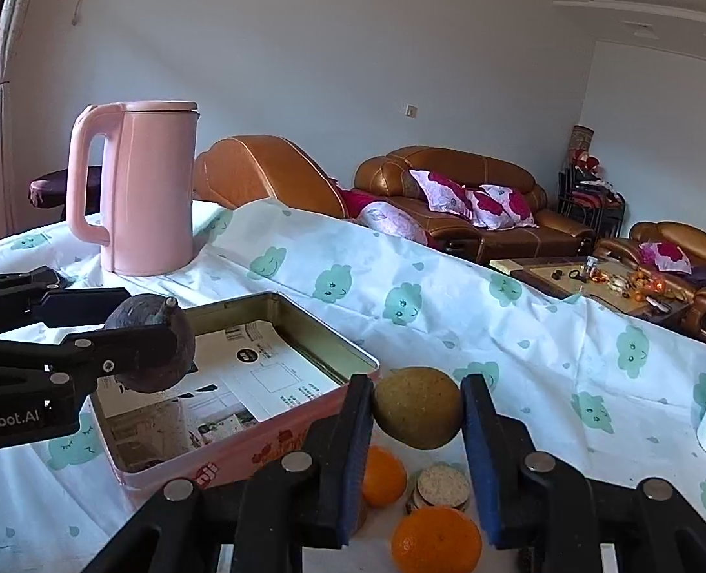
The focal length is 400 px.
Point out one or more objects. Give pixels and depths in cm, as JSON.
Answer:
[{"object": "tin", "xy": [293, 420], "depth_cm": 23.1}, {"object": "brown kiwi", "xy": [415, 407], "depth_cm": 10.2}]

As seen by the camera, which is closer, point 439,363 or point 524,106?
point 439,363

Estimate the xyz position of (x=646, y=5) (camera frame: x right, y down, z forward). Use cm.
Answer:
(258.0, -267.2, 219.7)

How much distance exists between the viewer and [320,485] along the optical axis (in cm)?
7.2

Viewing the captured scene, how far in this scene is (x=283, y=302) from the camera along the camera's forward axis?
37.0cm

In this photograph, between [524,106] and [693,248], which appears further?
[524,106]

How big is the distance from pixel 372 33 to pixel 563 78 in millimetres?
2478

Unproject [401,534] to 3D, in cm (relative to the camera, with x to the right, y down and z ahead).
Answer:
(2.0, 12.9, 17.6)

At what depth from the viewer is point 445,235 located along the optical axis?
2226 mm

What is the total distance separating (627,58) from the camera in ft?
10.54

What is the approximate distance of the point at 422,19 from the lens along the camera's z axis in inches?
99.79

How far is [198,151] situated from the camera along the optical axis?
224.0 centimetres

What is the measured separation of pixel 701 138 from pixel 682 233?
1122 mm

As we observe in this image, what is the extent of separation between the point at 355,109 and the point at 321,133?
30.8 cm

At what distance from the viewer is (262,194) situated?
53.16 inches

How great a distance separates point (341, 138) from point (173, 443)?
2706 mm

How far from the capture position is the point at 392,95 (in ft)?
8.93

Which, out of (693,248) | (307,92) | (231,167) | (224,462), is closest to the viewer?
(224,462)
